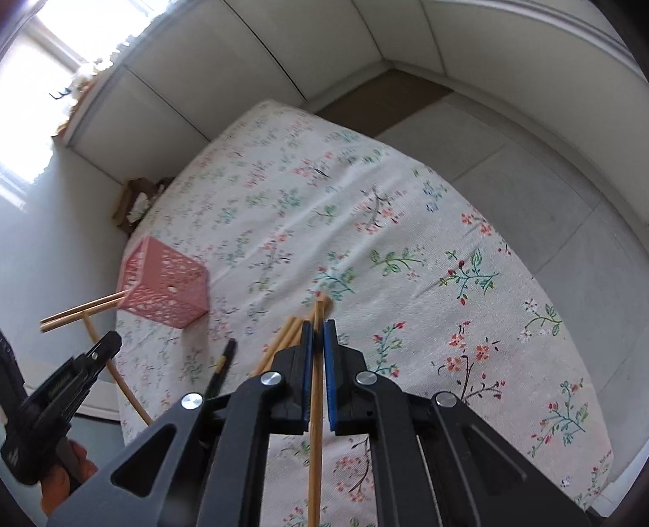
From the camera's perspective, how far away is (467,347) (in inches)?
5.41

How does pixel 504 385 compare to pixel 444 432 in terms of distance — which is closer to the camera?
pixel 444 432

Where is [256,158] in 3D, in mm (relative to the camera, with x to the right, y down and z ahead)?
(-106, -166, 369)

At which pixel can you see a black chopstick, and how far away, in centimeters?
[222,365], 22.9 centimeters

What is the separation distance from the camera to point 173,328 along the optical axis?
0.302m

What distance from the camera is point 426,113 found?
0.671 metres

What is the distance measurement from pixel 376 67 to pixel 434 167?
660mm

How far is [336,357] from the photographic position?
8.5cm

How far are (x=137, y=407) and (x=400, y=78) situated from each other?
1.226 meters

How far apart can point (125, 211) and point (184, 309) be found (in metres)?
0.735

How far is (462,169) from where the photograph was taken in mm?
536

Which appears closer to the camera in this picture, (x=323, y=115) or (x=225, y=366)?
(x=225, y=366)

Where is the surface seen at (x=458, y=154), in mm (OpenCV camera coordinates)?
(353, -287, 558)

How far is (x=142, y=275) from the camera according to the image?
0.668ft

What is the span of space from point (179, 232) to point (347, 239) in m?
0.336

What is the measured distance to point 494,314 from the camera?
0.448 ft

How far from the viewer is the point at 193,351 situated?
0.262 metres

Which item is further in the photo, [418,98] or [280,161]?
[418,98]

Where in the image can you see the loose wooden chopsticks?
(281, 345)
